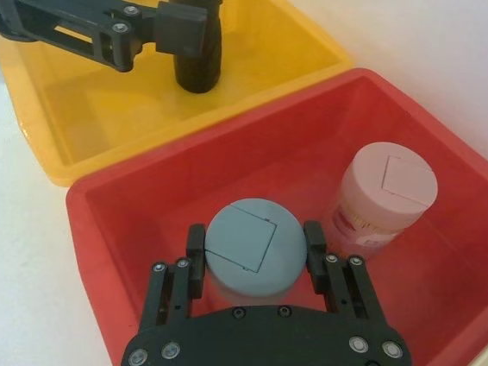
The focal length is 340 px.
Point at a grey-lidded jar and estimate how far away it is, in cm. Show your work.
Position in the image: (256, 246)
Opposite edges: (205, 247), (306, 247)
Apparent span = 306 - 205 = 101 px
Real span: about 4.8 cm
Distance from the camera = focal length * real span / apparent span = 340 * 4.8 / 101 = 16.2 cm
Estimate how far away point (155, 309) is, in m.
0.13
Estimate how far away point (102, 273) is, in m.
0.16
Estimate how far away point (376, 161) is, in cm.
20.2
